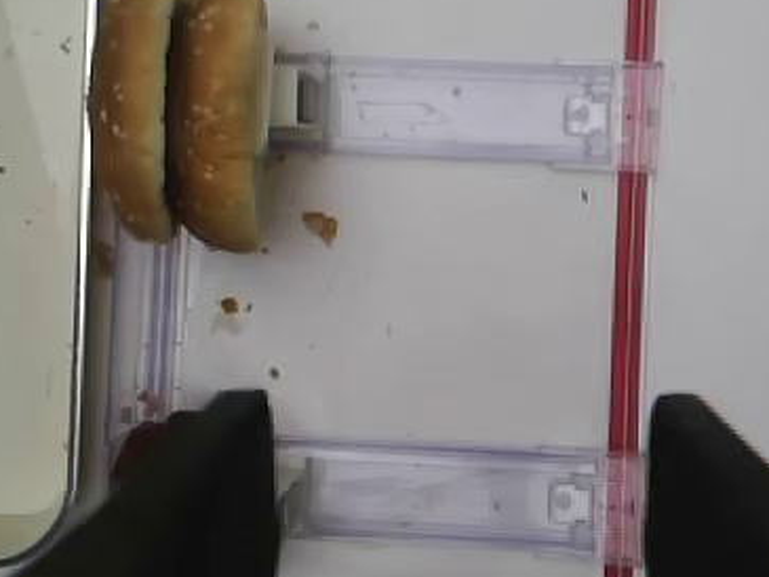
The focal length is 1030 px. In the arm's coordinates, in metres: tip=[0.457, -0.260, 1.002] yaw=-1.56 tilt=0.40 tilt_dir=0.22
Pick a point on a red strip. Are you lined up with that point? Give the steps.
Red strip: pixel (622, 422)
Going straight down, the gripper lands at: (516, 291)
Offset right in the image ≈ 0.038 m
Offset up in the image ≈ -0.045 m
Image right, in the arm's axes = (cos(yaw), sin(yaw)) = (cos(-1.56), sin(-1.56)) = (0.011, -1.000)
Image up, in the arm's axes = (-sin(yaw), cos(yaw)) = (1.000, 0.011)
Move = offset right × image right + offset up × image up = 0.038 × (0.011, -1.000) + (-0.045) × (1.000, 0.011) = (-0.045, -0.038) m
Target = tip + move = (0.457, -0.260) + (-0.045, -0.038) = (0.412, -0.298) m
Distance to move = √((-0.045)² + (-0.038)²) = 0.059 m
Lined up (within 0.02 m)? 0.059 ≥ 0.02, so no
